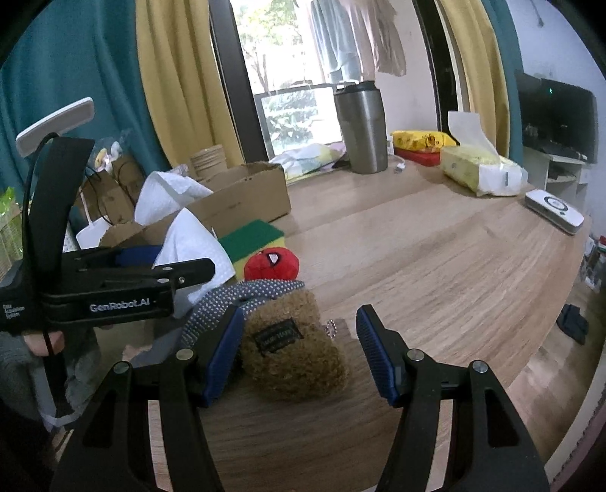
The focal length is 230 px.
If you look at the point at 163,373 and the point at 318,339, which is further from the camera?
the point at 318,339

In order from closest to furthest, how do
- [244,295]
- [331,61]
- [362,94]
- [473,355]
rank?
1. [473,355]
2. [244,295]
3. [362,94]
4. [331,61]

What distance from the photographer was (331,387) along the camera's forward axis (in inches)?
3.84

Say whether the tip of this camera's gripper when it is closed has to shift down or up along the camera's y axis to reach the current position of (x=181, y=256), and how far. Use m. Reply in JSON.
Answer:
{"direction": "up", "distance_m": 0.030}

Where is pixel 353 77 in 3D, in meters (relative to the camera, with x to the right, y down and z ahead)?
(0.305, -0.972, 1.055)

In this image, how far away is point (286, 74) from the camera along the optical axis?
1612mm

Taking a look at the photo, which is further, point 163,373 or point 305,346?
point 305,346

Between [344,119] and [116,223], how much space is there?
1.717 ft

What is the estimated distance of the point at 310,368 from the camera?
0.328 feet

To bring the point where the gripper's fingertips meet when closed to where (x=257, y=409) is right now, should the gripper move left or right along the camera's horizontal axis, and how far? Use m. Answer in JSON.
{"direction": "left", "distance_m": 0.025}

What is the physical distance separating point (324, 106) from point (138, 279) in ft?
7.71

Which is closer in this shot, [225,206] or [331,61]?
[225,206]

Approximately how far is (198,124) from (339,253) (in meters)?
0.47

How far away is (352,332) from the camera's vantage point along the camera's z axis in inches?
5.65

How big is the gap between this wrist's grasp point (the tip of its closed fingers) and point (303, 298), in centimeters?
1.5

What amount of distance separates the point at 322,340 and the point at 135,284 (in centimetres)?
10.4

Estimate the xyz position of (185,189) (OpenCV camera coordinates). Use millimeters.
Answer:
(-118, -60, 215)

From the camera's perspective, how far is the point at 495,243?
169mm

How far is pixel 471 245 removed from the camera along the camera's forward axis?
0.584 feet

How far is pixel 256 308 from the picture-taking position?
15.0 cm

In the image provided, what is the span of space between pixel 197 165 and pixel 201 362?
16.99 inches

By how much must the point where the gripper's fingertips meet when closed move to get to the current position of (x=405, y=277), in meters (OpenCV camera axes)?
(0.082, -0.012, 0.042)

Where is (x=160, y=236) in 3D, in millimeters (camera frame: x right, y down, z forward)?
(-154, -12, 225)

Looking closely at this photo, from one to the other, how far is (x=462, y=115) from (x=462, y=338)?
0.959 ft

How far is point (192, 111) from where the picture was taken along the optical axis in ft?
1.42

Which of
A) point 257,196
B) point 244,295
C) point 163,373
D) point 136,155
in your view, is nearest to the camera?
point 163,373

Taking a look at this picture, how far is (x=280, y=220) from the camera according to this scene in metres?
0.31
